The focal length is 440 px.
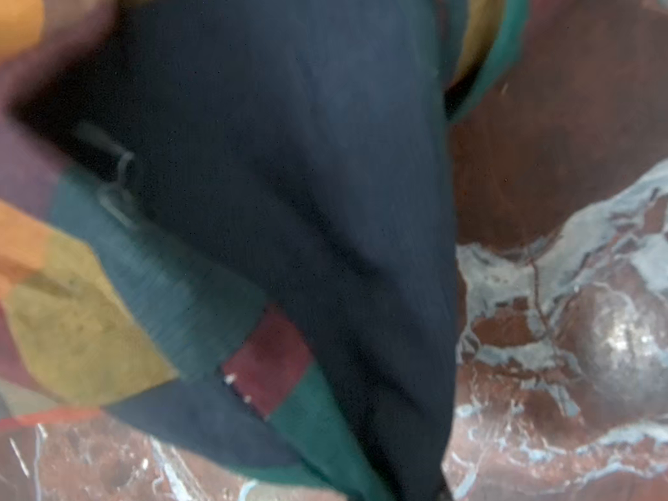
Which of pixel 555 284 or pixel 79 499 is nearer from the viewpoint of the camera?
pixel 555 284

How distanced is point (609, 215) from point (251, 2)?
0.289 feet

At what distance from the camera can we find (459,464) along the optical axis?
12.3cm

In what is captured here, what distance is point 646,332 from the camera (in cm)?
9.7

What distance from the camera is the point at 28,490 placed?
0.197 meters

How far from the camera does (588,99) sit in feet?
0.295

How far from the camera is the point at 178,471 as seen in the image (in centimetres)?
16.4

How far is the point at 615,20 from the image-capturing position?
0.084 m

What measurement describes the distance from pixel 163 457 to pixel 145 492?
0.019 meters

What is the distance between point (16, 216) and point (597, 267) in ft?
0.382

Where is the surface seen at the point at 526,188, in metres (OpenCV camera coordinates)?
(0.047, -0.014, 0.100)

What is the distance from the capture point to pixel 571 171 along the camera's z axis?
0.095 metres

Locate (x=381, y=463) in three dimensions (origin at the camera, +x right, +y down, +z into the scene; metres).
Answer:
(0.009, 0.037, 0.084)

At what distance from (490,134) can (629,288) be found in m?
0.048

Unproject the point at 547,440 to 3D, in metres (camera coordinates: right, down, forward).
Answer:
(0.057, 0.047, 0.112)

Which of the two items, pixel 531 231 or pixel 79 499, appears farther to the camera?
pixel 79 499

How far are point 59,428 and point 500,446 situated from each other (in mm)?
158

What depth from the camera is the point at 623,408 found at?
0.338ft

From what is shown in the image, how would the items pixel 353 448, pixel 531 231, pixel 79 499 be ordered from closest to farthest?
pixel 353 448, pixel 531 231, pixel 79 499

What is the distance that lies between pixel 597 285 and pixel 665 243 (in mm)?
17

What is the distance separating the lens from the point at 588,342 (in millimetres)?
102

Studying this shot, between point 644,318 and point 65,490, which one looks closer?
point 644,318

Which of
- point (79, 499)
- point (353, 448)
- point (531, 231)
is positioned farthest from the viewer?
point (79, 499)
